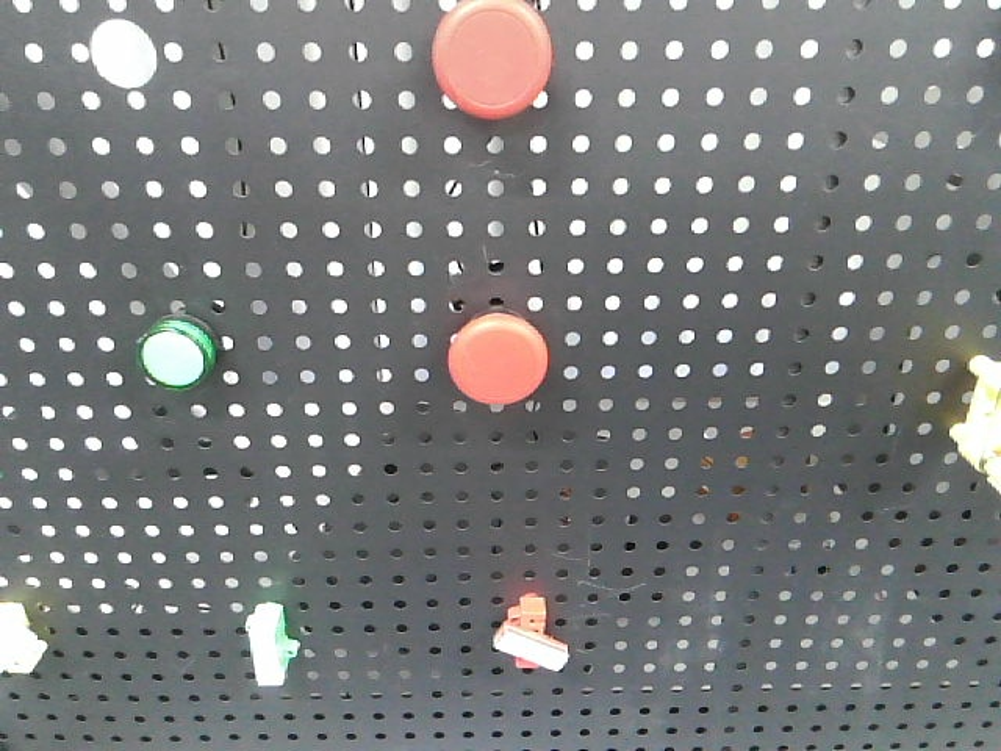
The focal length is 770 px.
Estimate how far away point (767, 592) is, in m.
0.384
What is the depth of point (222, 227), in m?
0.294
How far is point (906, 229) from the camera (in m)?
0.303
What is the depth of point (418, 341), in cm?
31.9
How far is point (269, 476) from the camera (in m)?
0.344
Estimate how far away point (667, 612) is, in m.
0.388
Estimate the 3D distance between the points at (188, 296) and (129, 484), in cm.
9.9
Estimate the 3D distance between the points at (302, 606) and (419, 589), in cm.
5.9
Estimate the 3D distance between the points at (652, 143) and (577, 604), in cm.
22.4
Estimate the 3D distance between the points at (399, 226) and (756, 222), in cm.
13.8
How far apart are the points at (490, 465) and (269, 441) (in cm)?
9.7
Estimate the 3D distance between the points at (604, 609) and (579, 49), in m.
0.261
